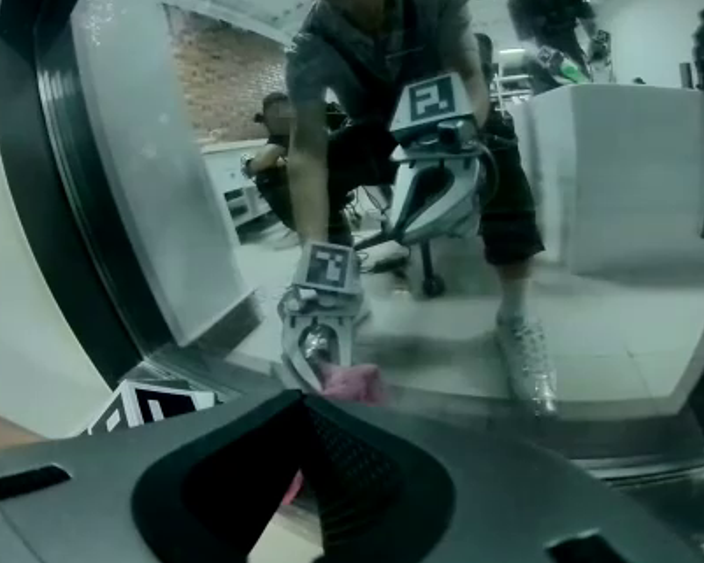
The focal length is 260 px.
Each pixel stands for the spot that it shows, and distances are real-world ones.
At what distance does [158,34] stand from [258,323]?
2.944 ft

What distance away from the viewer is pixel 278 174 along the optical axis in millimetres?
1336

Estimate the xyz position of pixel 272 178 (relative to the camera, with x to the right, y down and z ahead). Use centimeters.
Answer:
(-42.6, -57.2, 133.5)

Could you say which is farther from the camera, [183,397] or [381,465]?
[183,397]

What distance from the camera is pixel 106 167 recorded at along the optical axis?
0.34 meters

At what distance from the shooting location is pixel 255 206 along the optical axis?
6.184 feet

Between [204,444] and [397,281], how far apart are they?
2.874 feet

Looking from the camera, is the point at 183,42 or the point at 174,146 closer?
the point at 174,146

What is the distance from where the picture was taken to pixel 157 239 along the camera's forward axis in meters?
0.47

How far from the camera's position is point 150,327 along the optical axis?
0.45m

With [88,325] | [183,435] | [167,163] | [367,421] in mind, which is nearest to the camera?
[183,435]

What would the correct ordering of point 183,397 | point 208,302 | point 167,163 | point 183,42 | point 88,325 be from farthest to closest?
point 183,42
point 208,302
point 167,163
point 88,325
point 183,397

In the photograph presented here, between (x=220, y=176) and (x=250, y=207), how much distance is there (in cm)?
33.5

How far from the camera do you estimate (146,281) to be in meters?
0.45

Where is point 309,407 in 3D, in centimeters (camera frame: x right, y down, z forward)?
(-1.5, 4.9, 9.7)

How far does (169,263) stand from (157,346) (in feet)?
0.61

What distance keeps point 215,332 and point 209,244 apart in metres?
0.24

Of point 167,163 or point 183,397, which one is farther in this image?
point 167,163

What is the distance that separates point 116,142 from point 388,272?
895 millimetres

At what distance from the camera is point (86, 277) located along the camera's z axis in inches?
12.98

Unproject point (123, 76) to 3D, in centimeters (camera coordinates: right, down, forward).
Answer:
(-47.6, -44.4, 33.9)

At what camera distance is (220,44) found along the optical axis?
193.0 centimetres

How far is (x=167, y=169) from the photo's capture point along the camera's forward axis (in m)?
0.49
